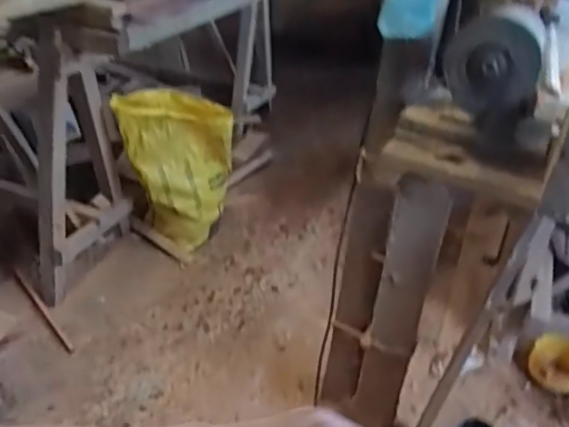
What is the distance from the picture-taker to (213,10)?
2.292m

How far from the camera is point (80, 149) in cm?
236.0

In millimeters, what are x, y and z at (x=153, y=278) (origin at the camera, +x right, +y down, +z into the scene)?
(-436, 216, 1947)

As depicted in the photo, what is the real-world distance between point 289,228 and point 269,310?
1.640ft

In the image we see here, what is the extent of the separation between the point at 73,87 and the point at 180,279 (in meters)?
0.866

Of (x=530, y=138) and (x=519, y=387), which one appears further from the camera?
(x=519, y=387)

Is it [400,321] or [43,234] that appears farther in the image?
[43,234]

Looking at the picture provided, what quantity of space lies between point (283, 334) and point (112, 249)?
694 mm

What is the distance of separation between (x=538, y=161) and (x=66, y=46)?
1.139m

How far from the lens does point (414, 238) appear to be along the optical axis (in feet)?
4.124

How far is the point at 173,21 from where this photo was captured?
1817 mm

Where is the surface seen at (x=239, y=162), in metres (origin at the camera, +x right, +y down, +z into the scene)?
(-0.207, -0.236, 2.701)

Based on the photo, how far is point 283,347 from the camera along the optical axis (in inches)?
71.06

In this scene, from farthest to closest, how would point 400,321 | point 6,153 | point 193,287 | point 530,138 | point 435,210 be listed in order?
point 6,153 → point 193,287 → point 400,321 → point 435,210 → point 530,138

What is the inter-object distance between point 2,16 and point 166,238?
3.524 feet

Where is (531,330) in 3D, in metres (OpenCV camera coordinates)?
(0.822, 0.391, 1.935)

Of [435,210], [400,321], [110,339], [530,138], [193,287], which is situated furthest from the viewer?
[193,287]

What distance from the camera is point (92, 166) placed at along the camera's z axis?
2.377 m

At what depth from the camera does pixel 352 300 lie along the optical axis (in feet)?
4.891

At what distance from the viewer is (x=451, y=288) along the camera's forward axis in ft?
7.652

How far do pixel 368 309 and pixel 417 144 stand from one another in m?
0.543

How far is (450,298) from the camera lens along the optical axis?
2278 millimetres

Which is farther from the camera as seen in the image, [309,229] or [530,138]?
[309,229]
